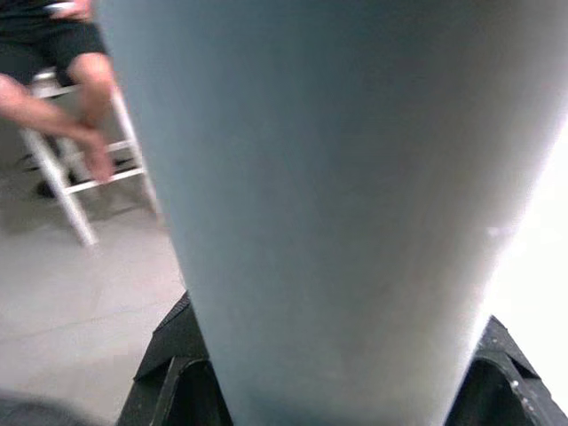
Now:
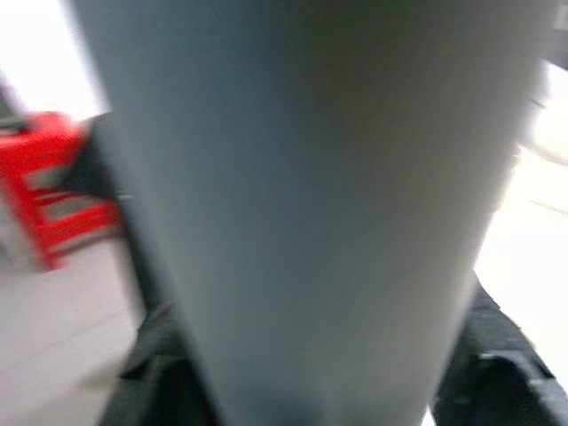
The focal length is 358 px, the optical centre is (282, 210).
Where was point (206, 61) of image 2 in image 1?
out of view
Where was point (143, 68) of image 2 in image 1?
out of view
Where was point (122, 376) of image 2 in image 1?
on the gripper
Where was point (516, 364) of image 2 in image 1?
on the gripper
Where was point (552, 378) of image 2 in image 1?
on the gripper
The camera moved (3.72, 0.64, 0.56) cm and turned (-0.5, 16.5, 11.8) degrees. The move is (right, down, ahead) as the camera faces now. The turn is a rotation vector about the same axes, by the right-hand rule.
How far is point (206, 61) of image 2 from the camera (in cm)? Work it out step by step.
Same point in image 1: out of view, so can't triangulate
Depth by eye ≈ 3.4 cm
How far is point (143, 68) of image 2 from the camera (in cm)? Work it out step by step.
Same point in image 1: out of view, so can't triangulate
Depth by eye ≈ 3.6 cm
